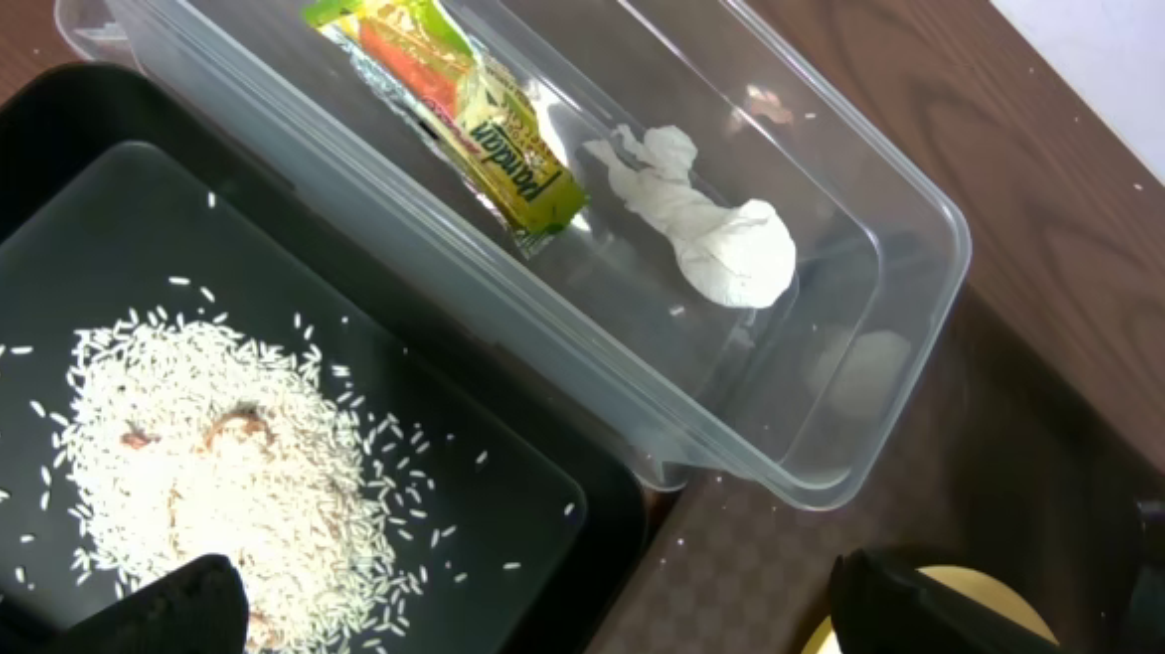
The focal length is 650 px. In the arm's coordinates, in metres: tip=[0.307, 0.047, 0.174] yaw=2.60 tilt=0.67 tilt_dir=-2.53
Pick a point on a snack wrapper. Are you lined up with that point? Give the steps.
Snack wrapper: at (460, 120)
Where the gripper would land, going straight down: (393, 501)
Offset right in the image: about 0.019 m
Offset up in the image: about 0.162 m
Image right, in the arm's axes = (cos(yaw), sin(yaw)) = (cos(2.60), sin(2.60)) = (-0.857, 0.516)
Image up, in the arm's axes = (-sin(yaw), cos(yaw)) = (-0.516, -0.857)
Move = offset right * image right + offset up * image up = 0.019 * (-0.857, 0.516) + 0.162 * (-0.516, -0.857) = (-0.100, -0.129) m
Target = tip + move = (0.307, 0.047) + (-0.100, -0.129) = (0.207, -0.082) m
Distance to move = sqrt((-0.100)^2 + (-0.129)^2) = 0.163 m
Lined up (within 0.02 m)? 0.163 >= 0.02, so no
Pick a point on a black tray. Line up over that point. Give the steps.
Black tray: at (488, 495)
Where the gripper would land, going straight down: (393, 501)
Offset right in the image: about 0.041 m
Offset up in the image: about 0.002 m
Image right, in the arm's axes = (cos(yaw), sin(yaw)) = (cos(2.60), sin(2.60)) = (-0.857, 0.516)
Image up, in the arm's axes = (-sin(yaw), cos(yaw)) = (-0.516, -0.857)
Move = offset right * image right + offset up * image up = 0.041 * (-0.857, 0.516) + 0.002 * (-0.516, -0.857) = (-0.036, 0.019) m
Target = tip + move = (0.307, 0.047) + (-0.036, 0.019) = (0.271, 0.066) m
Distance to move = sqrt((-0.036)^2 + 0.019^2) = 0.041 m
Lined up before moving (within 0.02 m)? 0.041 >= 0.02, so no
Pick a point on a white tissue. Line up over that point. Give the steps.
White tissue: at (708, 219)
Where the gripper would land, going straight down: (393, 501)
Offset right in the image: about 0.126 m
Offset up in the image: about 0.122 m
Image right, in the arm's axes = (cos(yaw), sin(yaw)) = (cos(2.60), sin(2.60)) = (-0.857, 0.516)
Image up, in the arm's axes = (-sin(yaw), cos(yaw)) = (-0.516, -0.857)
Move = offset right * image right + offset up * image up = 0.126 * (-0.857, 0.516) + 0.122 * (-0.516, -0.857) = (-0.171, -0.040) m
Target = tip + move = (0.307, 0.047) + (-0.171, -0.040) = (0.136, 0.007) m
Distance to move = sqrt((-0.171)^2 + (-0.040)^2) = 0.176 m
Lined up before moving (within 0.02 m)? 0.176 >= 0.02, so no
